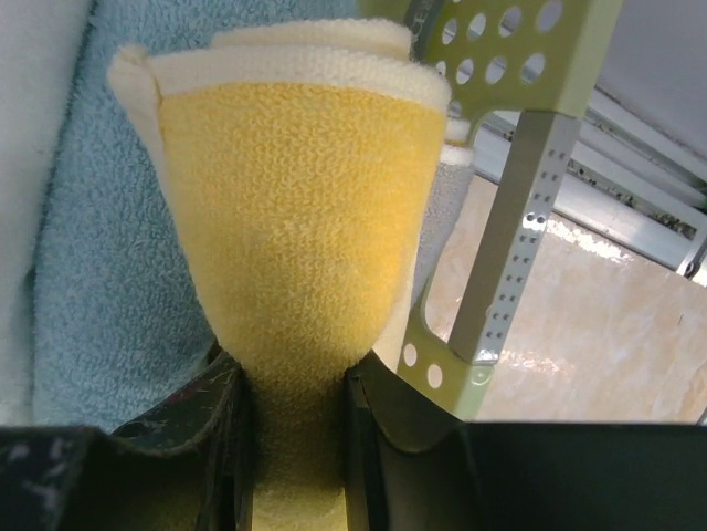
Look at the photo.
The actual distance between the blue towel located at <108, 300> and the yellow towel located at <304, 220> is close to 6.0 cm.
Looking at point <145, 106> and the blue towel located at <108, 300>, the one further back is the blue towel located at <108, 300>.
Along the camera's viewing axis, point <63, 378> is 11.9 cm out.
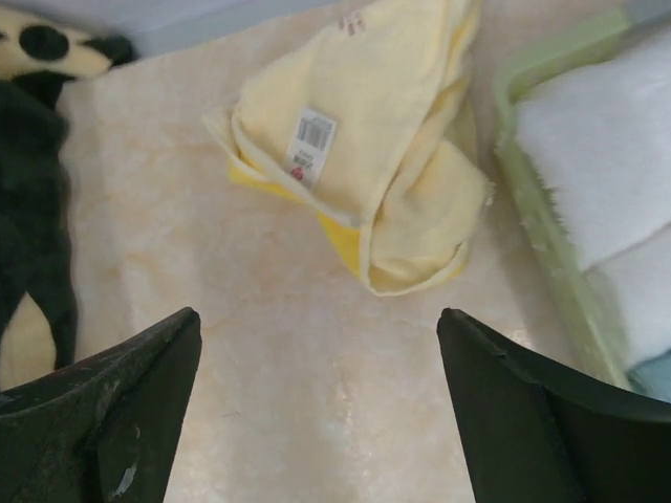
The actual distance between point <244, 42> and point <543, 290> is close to 26.9 cm.
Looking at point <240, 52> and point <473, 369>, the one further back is point <240, 52>.
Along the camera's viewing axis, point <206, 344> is 31.5 cm out.
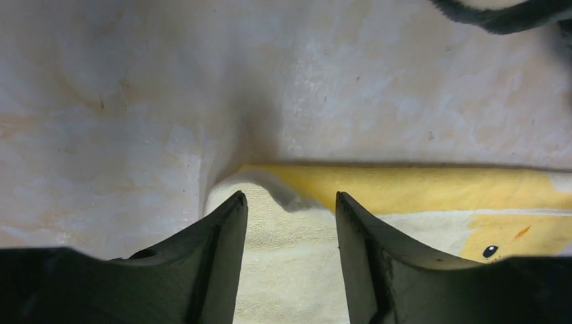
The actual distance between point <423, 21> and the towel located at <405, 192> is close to 12.2 cm.
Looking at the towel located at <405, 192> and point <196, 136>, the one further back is the towel located at <405, 192>.
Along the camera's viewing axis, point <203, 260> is 7.6 cm out.
